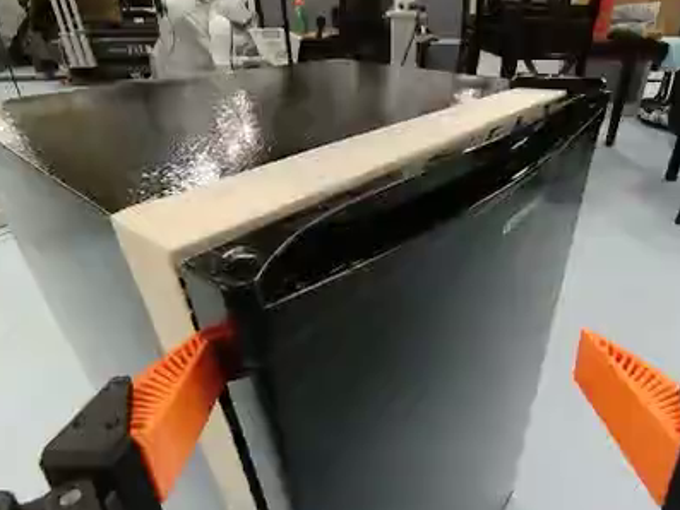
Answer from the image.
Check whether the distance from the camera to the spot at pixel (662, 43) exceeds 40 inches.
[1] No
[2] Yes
2
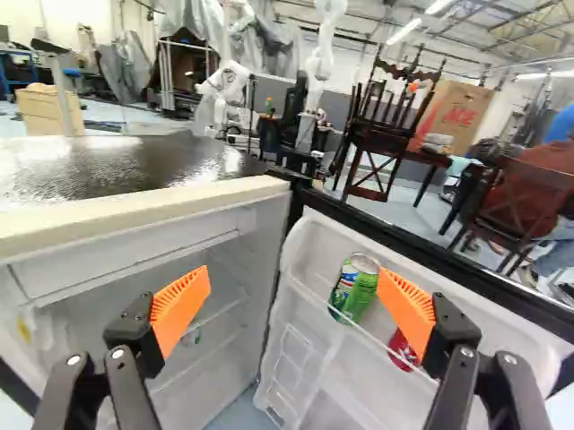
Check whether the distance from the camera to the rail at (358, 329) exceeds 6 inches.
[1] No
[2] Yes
2
